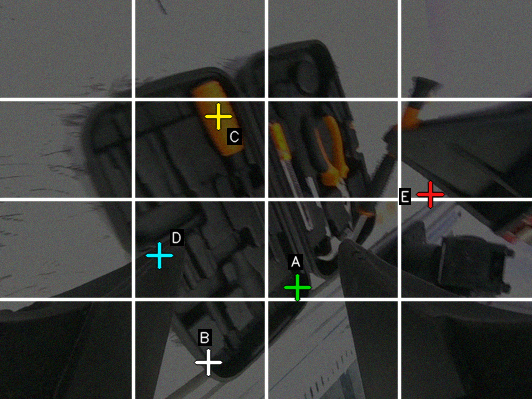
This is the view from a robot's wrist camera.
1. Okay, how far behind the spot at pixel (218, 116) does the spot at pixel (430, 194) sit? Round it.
Approximately 0.36 m.
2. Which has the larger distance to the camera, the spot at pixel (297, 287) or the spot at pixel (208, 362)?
The spot at pixel (297, 287).
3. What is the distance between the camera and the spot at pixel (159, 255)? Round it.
Approximately 0.12 m.
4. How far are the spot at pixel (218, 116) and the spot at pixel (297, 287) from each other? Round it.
Approximately 0.20 m.
